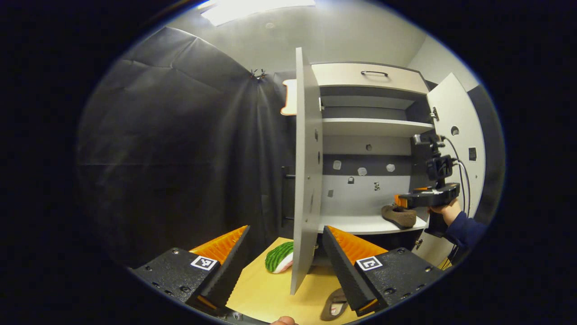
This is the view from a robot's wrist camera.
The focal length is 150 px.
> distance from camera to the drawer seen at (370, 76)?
40.3 cm.
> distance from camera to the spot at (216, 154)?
58.6 cm.
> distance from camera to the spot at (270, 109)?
90.4 cm.
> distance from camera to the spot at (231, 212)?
65.1 cm.
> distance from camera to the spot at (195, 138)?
46.9 cm.
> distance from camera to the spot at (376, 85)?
39.9 cm.
